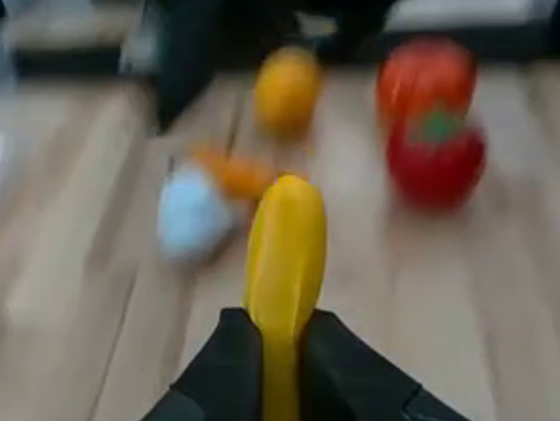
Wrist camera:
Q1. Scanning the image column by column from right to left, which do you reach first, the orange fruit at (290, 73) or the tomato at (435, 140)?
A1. the tomato

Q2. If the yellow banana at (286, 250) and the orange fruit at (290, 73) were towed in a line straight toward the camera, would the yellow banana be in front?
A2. yes

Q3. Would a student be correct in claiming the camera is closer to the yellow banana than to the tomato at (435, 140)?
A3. yes

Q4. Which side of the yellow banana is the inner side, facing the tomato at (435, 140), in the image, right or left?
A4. right

